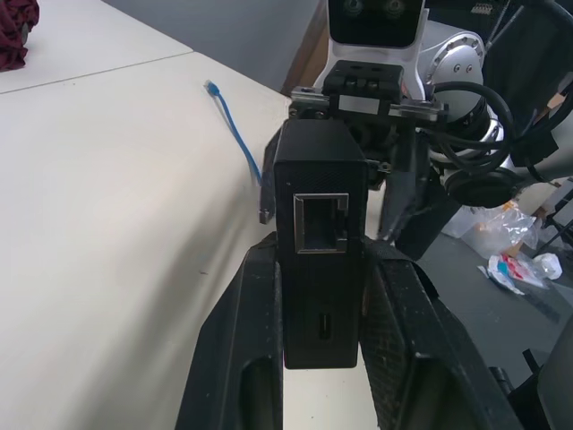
Q1. From the camera's point of view, which is nearer: the spot at pixel column 13, row 353 or the spot at pixel column 351, row 356?
1. the spot at pixel column 13, row 353 2. the spot at pixel column 351, row 356
A1. 2

Q2. The spot at pixel column 180, row 65 or the spot at pixel column 488, row 200, farther from camera?
1. the spot at pixel column 180, row 65 2. the spot at pixel column 488, row 200
A2. 1

Q3. How far away from the viewer does the spot at pixel column 76, row 367 sit?
1. 6 inches 2. 12 inches 3. 25 inches 4. 51 inches
A3. 1

Q4. Farther one, the spot at pixel column 15, row 18 or the spot at pixel column 385, row 252?
1. the spot at pixel column 385, row 252 2. the spot at pixel column 15, row 18
A4. 2

